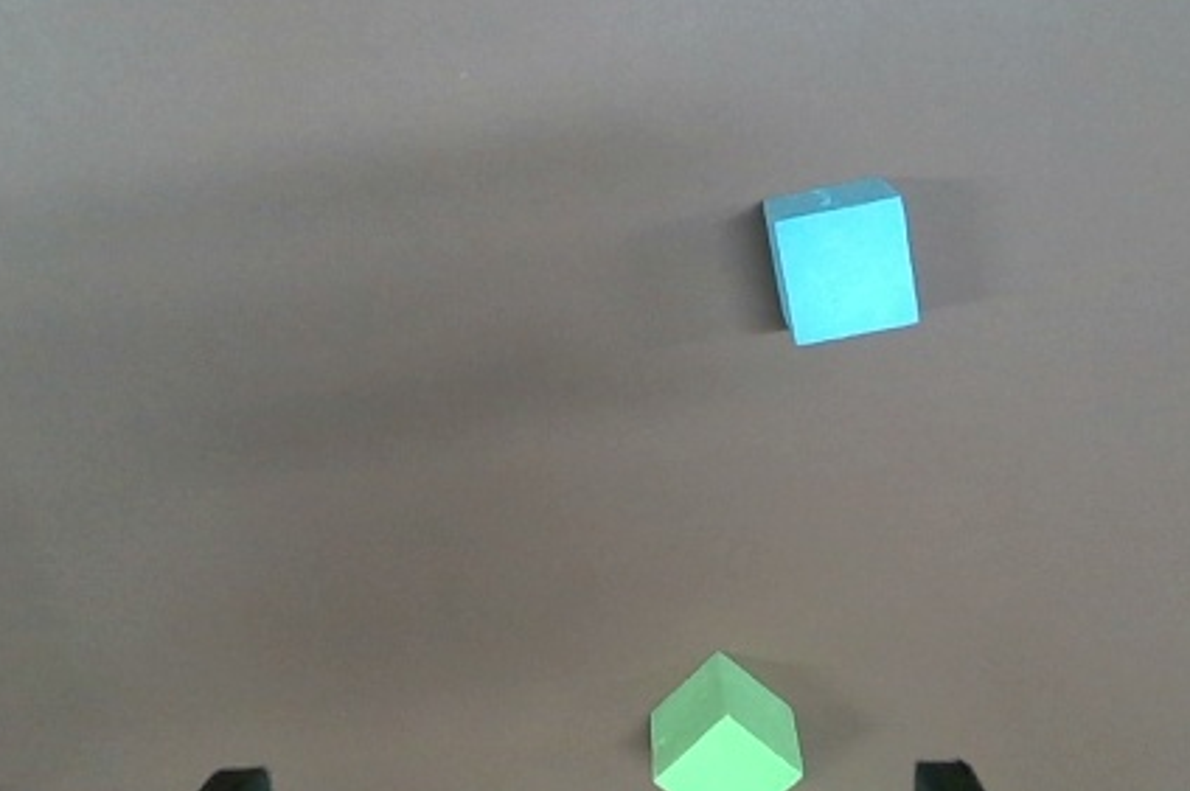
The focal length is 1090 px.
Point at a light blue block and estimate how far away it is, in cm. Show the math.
Pixel: (840, 239)
Edges: (775, 273), (910, 248)
Size in pixels = √((910 − 775)² + (273 − 248)²) = 137 px
Physical size ≈ 6.2 cm
Depth = focal length × physical size ÷ size in pixels = 1090 × 6.2 ÷ 137 = 49.3 cm
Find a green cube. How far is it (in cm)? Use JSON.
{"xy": [722, 736], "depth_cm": 58.3}
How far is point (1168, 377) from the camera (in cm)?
57.3
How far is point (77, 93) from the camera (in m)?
0.526
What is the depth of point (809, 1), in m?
0.511
